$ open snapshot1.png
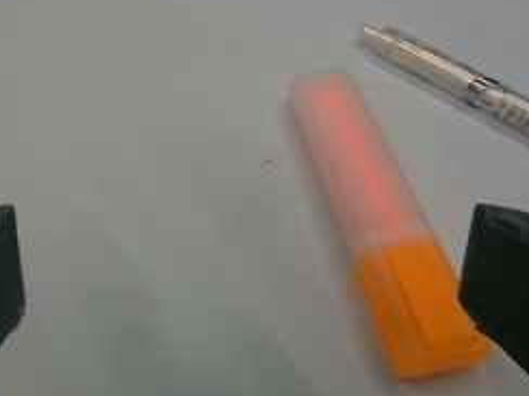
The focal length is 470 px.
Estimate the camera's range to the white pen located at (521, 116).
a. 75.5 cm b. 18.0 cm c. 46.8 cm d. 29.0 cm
b
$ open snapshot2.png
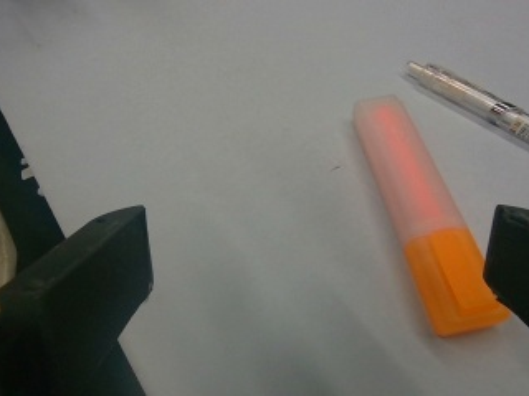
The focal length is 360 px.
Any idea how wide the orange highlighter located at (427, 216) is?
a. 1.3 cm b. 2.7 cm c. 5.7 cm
b
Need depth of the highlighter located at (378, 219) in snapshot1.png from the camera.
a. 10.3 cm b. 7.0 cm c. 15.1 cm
c
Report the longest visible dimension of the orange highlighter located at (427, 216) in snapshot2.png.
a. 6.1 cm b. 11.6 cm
b
